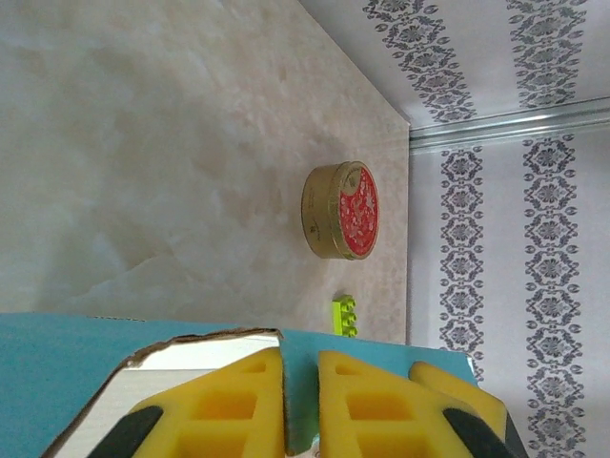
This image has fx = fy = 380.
As viewed by the camera, the gripper fingers sit, relative to the red lid, on the left.
With respect to the fingertips, the green brick at x=344, y=315 shows up on the right side of the frame.
the on-screen vertical direction for getting the red lid to the green brick at x=344, y=315 is down
